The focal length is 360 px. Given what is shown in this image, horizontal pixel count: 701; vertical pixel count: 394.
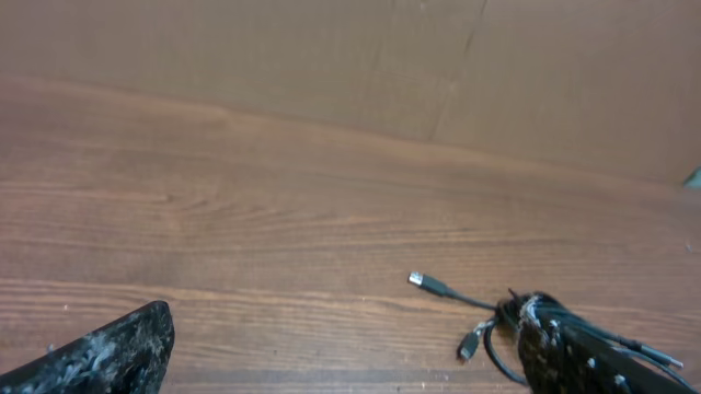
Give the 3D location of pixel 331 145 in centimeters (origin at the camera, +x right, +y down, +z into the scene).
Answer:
(-3.2, -8.4, 57.0)

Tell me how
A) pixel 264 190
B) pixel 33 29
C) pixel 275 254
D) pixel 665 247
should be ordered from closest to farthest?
1. pixel 275 254
2. pixel 264 190
3. pixel 33 29
4. pixel 665 247

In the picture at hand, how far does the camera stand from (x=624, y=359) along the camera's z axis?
6.6 cm

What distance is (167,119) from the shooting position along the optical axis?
510 mm

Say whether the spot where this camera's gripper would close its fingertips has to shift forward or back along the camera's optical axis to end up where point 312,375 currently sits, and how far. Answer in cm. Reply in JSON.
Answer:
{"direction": "forward", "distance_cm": 16.8}

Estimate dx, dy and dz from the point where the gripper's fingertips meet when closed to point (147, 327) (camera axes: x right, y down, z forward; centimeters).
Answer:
(-4.7, -0.3, -1.2)

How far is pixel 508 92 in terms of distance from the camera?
648mm

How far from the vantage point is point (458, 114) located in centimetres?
66.0

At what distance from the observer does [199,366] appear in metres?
0.249

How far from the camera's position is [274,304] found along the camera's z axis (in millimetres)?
304

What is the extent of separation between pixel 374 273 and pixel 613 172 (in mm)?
735

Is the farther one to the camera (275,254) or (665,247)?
(665,247)

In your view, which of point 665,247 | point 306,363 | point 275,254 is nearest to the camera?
point 306,363

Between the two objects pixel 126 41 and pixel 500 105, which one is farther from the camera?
pixel 500 105

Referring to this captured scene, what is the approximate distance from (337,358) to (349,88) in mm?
448

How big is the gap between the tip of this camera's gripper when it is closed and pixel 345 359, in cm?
20.7

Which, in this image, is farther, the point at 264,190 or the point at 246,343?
the point at 264,190

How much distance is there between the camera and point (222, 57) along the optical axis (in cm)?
54.2

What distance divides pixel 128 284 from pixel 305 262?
15.0 centimetres

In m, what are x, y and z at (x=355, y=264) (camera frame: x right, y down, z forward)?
(0.004, 0.068, 0.367)

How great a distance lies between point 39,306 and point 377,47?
522 mm

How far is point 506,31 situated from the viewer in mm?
584

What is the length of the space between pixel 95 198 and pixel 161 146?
0.121m

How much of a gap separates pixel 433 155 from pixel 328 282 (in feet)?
1.209

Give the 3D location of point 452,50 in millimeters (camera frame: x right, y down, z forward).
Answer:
(169, -245, 590)

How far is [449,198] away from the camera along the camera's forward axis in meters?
0.523

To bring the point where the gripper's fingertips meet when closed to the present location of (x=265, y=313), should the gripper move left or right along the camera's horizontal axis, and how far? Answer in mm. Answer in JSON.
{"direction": "left", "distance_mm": 70}
